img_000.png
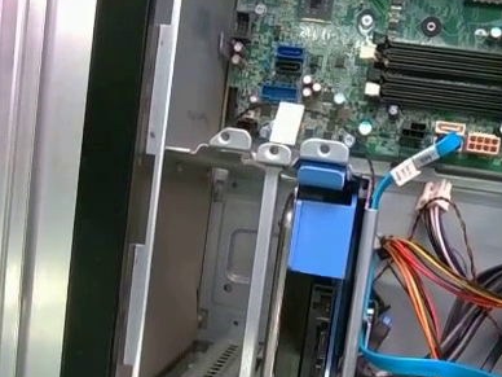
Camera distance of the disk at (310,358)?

19 centimetres

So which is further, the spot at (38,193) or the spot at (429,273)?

the spot at (38,193)

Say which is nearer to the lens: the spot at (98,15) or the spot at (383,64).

the spot at (98,15)

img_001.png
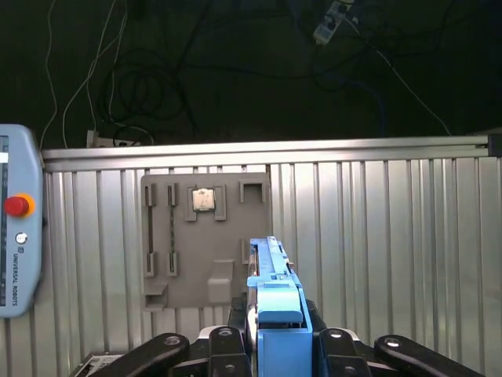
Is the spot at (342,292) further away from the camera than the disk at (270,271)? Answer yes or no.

yes

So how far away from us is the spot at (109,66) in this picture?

132 centimetres

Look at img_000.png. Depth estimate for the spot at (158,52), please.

19 centimetres

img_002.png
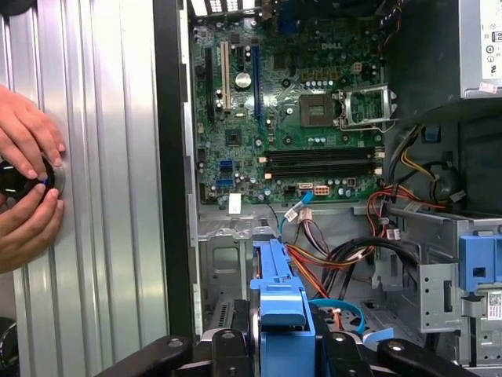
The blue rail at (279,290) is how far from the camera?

14 centimetres

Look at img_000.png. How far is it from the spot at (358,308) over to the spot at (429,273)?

9 centimetres

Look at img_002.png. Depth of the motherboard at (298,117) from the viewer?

41 centimetres

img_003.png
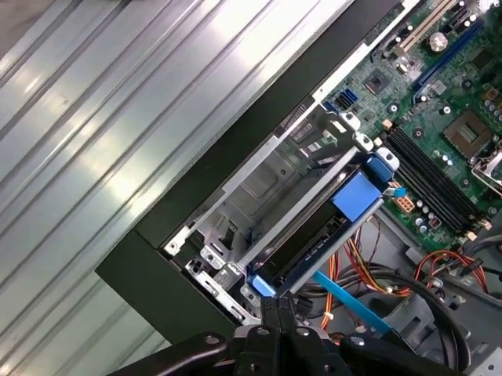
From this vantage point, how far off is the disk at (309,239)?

20 centimetres

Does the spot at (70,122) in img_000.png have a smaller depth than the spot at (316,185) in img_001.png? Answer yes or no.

yes

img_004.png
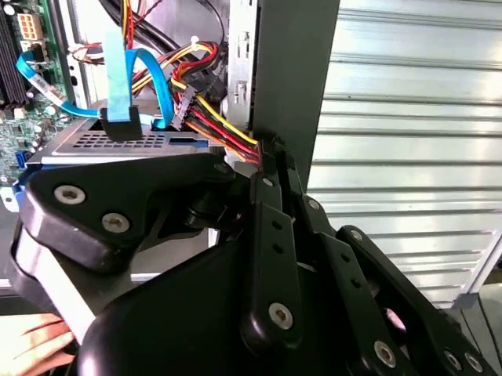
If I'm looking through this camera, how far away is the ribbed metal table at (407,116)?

36 centimetres

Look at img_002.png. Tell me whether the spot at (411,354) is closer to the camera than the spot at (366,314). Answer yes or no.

yes

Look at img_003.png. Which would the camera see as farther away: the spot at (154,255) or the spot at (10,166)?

the spot at (10,166)

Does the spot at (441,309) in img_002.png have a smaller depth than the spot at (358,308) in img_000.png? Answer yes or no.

no

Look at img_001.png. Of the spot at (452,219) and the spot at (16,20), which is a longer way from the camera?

the spot at (16,20)

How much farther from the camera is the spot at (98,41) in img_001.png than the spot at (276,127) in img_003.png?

114 centimetres

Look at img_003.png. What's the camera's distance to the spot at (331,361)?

9 centimetres

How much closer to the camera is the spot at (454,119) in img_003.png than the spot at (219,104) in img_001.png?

101 centimetres

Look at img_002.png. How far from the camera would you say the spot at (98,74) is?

42 centimetres

